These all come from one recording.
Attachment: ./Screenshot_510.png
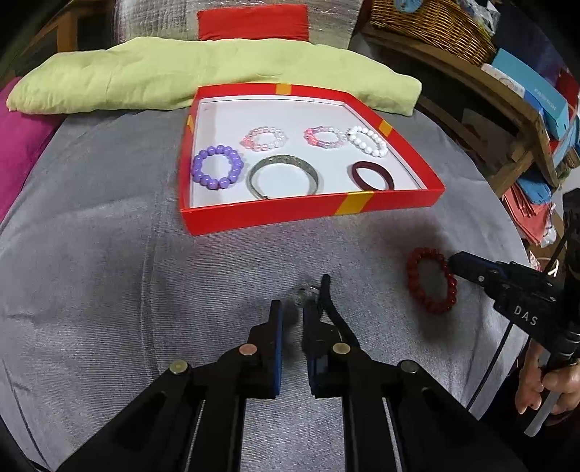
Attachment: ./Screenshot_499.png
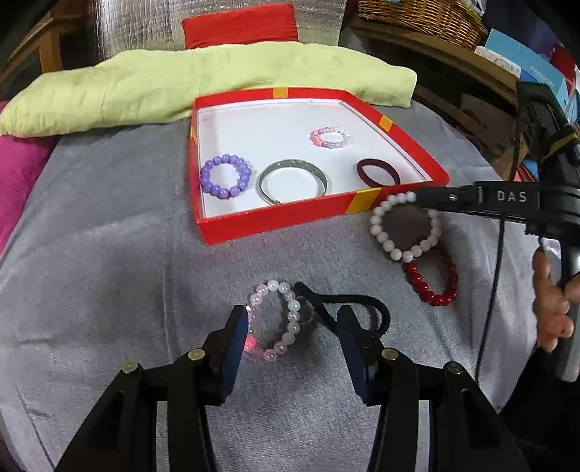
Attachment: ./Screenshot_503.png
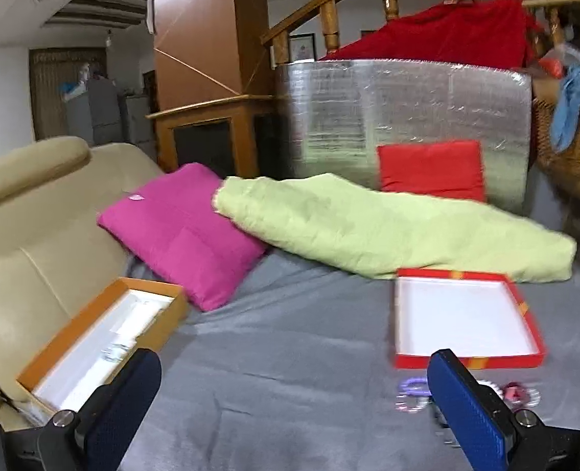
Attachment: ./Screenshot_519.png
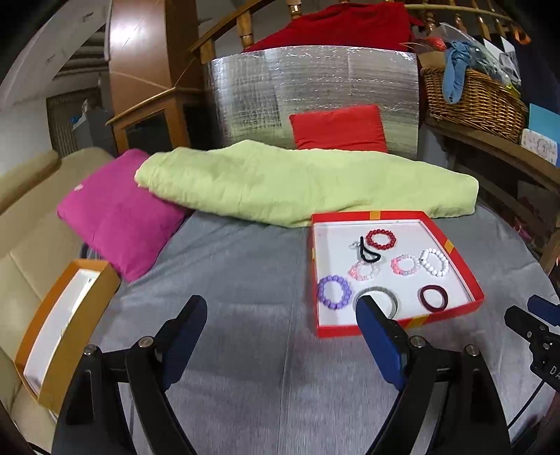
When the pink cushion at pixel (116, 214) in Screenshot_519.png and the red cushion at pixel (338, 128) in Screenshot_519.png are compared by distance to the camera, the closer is the pink cushion.
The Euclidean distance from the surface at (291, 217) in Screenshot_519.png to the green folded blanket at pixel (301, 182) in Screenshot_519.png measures 8.3 centimetres.
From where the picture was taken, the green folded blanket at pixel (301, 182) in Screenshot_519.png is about 45.8 centimetres away.
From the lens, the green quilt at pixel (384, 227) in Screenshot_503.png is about 70.5 centimetres away.
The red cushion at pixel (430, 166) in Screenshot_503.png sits 105.7 centimetres from the camera.
